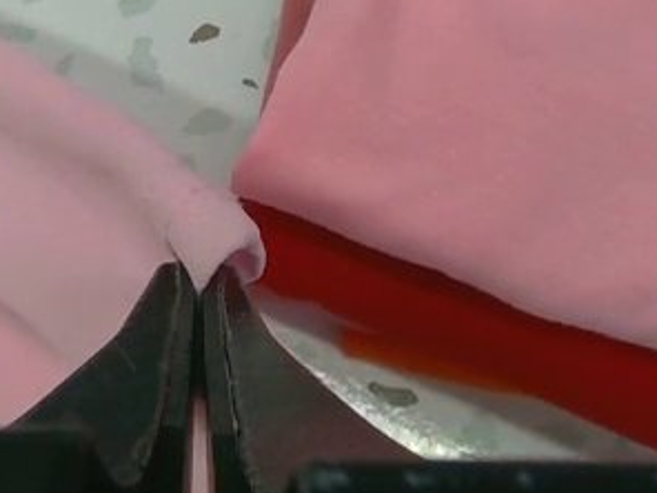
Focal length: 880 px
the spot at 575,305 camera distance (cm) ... 19.6
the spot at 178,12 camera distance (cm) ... 28.2
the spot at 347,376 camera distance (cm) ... 26.0
